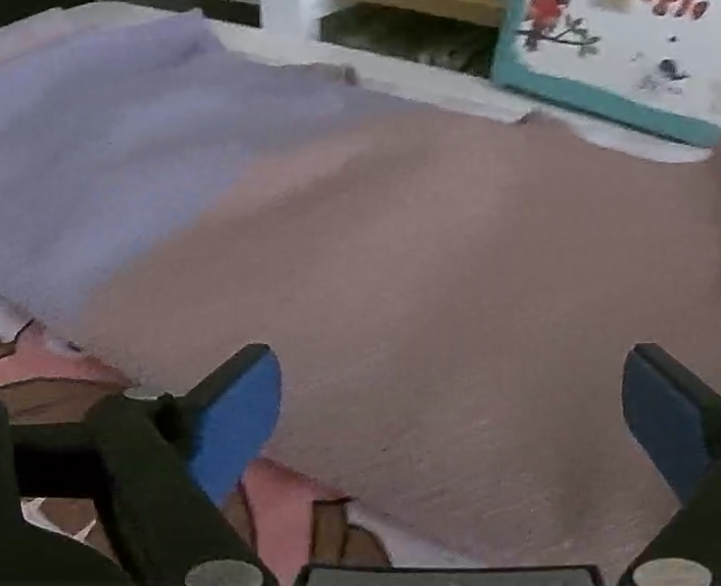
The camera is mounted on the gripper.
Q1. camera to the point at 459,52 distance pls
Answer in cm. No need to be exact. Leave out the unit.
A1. 52

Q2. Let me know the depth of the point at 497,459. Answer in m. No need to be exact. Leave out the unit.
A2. 0.20

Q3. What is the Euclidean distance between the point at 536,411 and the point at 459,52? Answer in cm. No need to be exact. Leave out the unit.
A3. 37

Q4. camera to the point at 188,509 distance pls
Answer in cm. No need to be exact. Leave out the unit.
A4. 7

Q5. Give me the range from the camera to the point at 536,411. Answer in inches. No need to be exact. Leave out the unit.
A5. 8

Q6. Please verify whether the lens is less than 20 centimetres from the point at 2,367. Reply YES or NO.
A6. NO.

